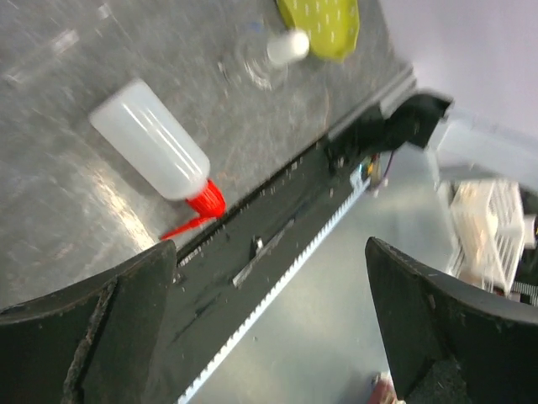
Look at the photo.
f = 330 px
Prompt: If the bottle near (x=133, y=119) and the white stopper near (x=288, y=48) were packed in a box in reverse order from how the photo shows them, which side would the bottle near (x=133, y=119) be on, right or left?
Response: right

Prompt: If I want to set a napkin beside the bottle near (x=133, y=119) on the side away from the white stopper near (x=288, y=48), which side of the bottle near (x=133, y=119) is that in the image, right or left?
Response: left

